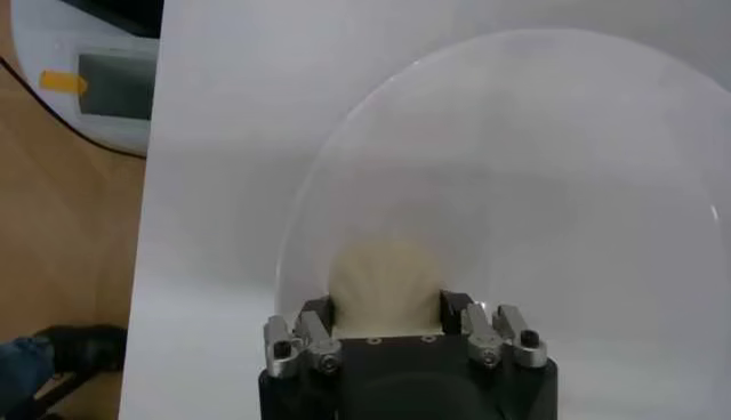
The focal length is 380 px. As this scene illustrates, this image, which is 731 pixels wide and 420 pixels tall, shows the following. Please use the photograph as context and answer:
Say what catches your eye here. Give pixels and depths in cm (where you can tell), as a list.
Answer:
- baozi (386,285)
- plate (548,171): 23.4 cm

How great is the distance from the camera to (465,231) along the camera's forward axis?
23.6cm

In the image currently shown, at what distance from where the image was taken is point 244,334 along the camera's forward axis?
0.24 meters

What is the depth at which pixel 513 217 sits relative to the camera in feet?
0.77

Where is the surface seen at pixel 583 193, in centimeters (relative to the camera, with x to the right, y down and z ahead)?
(13.4, -1.5, 23.4)

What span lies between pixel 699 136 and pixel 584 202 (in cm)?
7.8

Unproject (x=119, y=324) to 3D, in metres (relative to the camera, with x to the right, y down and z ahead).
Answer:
(-0.642, 0.277, 0.959)

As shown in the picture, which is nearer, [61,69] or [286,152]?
[286,152]

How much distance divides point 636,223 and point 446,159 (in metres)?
0.13

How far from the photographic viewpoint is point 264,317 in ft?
0.80

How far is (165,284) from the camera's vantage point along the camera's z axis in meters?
0.24

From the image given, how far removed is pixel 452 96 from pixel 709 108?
6.15 inches

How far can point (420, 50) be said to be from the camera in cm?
24.3

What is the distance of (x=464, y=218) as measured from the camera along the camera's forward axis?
0.24 m

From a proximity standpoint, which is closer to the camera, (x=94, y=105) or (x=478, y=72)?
(x=478, y=72)

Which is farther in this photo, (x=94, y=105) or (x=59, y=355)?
(x=59, y=355)

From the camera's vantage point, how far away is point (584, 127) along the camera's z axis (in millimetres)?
231

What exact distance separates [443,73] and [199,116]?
0.523ft
